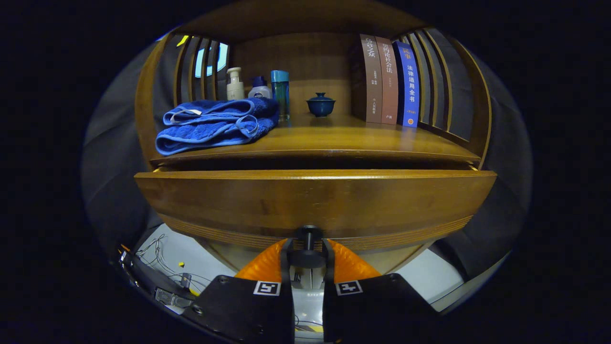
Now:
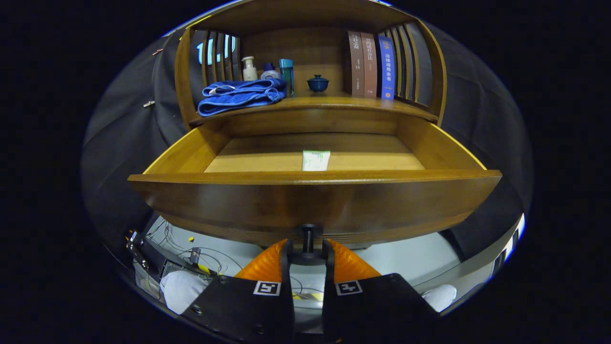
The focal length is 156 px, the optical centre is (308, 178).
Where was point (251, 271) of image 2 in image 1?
on the gripper
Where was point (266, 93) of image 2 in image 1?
[239, 125]
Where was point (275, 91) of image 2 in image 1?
[253, 121]
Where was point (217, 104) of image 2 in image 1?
[176, 140]
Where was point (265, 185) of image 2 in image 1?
moved
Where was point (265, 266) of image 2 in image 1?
on the gripper
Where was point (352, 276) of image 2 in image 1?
on the gripper
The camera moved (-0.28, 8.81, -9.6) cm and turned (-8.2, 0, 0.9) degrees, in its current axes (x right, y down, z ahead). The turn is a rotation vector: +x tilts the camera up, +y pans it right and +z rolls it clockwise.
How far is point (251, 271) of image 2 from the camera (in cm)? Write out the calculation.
In image 1: it moves with the camera, so can't triangulate
Depth ~ 8.3 cm
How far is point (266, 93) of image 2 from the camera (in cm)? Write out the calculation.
In image 1: (239, 125)
Lens distortion: too large to triangulate
Depth ~ 23.7 cm
